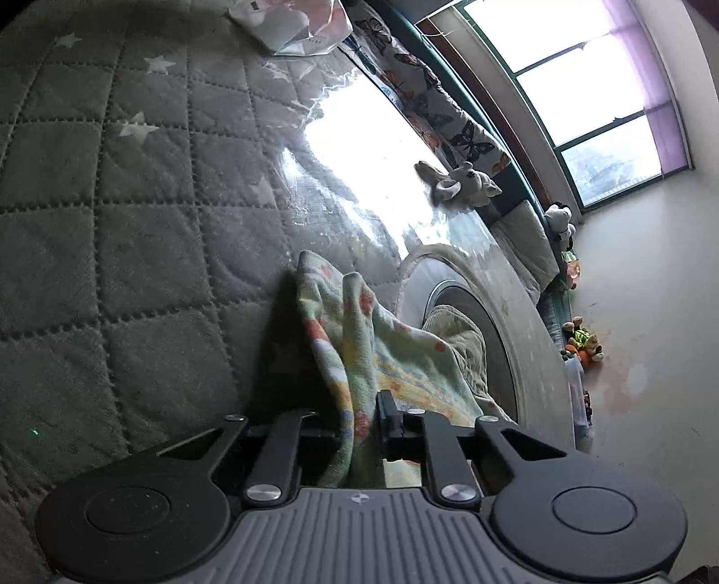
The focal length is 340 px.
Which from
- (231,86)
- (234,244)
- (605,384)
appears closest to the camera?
(234,244)

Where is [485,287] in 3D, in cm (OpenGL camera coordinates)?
(16.6, 3.8, -42.9)

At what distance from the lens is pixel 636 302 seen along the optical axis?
167.6cm

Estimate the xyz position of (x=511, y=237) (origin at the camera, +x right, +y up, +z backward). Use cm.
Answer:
(89.4, 46.5, -181.8)

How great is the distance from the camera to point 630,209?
2.046 meters

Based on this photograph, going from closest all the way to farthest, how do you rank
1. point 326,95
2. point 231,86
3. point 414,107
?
point 231,86
point 326,95
point 414,107

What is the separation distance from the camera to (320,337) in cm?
14.5

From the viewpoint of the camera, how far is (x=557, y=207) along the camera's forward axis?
6.156ft

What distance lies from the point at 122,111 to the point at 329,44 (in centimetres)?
27.7

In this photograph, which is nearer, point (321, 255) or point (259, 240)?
point (259, 240)

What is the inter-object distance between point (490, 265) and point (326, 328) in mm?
408

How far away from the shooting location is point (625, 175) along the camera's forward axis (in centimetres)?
204.2

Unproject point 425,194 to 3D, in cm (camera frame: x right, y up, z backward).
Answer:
(7.7, 14.6, -38.0)

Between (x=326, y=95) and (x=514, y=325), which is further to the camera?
(x=514, y=325)

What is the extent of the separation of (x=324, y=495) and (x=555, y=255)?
2.330 m

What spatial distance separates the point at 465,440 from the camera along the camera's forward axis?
0.296 feet

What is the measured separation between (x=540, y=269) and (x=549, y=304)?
29.9 centimetres

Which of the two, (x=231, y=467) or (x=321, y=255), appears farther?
(x=321, y=255)

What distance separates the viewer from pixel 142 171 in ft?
0.409

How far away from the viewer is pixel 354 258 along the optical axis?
22.9cm

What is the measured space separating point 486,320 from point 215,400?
35.7 centimetres

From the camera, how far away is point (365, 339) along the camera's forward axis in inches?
6.11

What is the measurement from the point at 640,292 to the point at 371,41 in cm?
222.0
